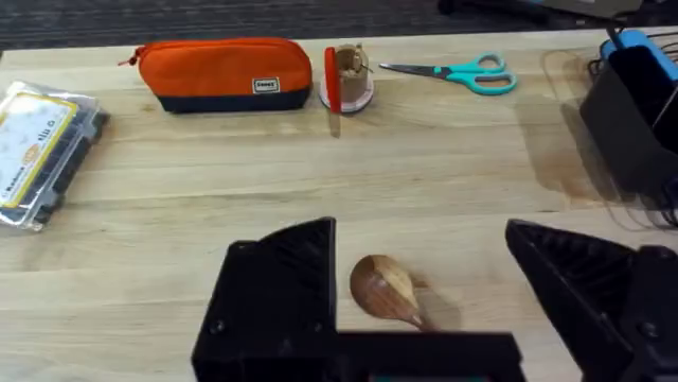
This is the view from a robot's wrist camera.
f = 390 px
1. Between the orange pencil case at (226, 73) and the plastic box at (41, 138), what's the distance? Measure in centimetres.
25.7 centimetres
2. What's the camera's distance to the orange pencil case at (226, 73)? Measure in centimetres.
51.7 centimetres
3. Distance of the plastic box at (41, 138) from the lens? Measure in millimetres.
510 millimetres
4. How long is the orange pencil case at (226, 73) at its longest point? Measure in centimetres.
23.2 centimetres
